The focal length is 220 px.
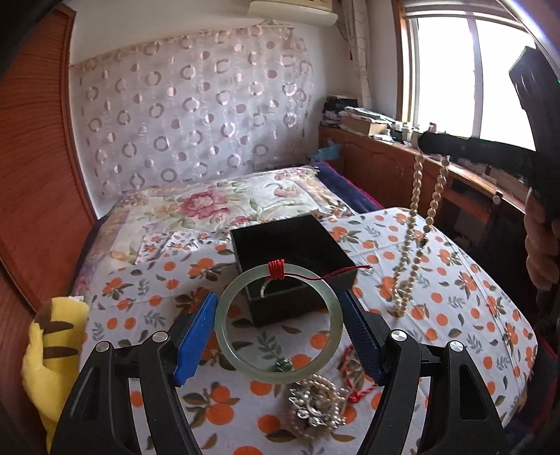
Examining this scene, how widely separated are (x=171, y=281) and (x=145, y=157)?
187.1cm

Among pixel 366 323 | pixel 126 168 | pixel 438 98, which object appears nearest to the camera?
pixel 366 323

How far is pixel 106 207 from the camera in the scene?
64.09 inches

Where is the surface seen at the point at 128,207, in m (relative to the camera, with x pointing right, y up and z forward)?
(-0.867, 0.175, 1.004)

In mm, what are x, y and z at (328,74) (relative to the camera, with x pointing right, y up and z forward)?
(512, 1718, 1737)

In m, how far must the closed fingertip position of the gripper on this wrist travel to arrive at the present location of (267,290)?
0.151

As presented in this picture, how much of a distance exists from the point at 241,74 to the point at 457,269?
2.066m

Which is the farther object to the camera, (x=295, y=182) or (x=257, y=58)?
(x=257, y=58)

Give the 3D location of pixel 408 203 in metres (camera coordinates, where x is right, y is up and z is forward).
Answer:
(0.922, 0.250, 1.326)

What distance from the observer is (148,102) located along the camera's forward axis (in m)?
1.334

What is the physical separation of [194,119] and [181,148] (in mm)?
296

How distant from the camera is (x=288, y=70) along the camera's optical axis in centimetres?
160.5

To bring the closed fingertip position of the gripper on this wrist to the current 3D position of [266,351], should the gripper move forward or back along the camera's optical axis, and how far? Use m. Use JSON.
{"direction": "forward", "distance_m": 0.080}

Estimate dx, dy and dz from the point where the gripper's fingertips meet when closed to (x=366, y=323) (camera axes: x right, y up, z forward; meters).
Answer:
(0.038, -0.002, -0.047)

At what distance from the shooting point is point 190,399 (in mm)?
158

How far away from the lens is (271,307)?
215 mm

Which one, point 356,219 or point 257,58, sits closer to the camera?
point 356,219

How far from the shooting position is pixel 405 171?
127.6 cm

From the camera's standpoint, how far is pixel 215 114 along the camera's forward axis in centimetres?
165.7

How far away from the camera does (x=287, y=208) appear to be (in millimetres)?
1003

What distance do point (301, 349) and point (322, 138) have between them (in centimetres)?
223.5

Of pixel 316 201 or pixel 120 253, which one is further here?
pixel 316 201

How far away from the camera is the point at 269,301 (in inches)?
8.19

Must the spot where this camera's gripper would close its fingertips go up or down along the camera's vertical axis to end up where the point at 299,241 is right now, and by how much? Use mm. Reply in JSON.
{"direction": "up", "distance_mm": 30}

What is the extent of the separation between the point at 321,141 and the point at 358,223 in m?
1.978

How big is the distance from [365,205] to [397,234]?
2.308 feet

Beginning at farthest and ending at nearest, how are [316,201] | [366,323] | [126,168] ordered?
[126,168] → [316,201] → [366,323]
